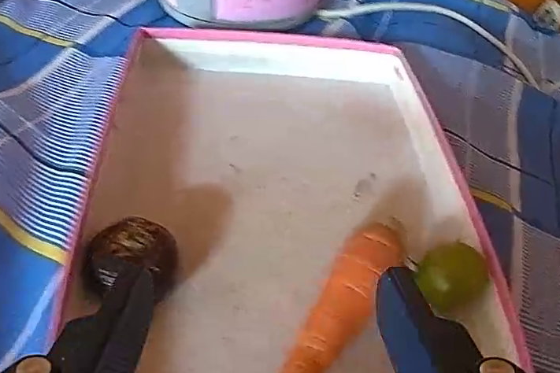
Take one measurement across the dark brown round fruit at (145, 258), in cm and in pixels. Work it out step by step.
Real span ≈ 4.1 cm
Endpoints: (84, 257), (179, 259)
Apparent span = √((179 - 84)² + (259 - 257)²) = 95 px
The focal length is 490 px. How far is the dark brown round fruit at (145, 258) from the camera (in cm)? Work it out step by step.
Depth = focal length × real span / apparent span = 490 × 4.1 / 95 = 21.1 cm
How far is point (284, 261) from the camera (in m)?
0.23
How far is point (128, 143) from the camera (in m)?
0.27
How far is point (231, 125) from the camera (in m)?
0.30
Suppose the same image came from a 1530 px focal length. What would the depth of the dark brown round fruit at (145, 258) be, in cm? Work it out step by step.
Depth = focal length × real span / apparent span = 1530 × 4.1 / 95 = 66.0 cm
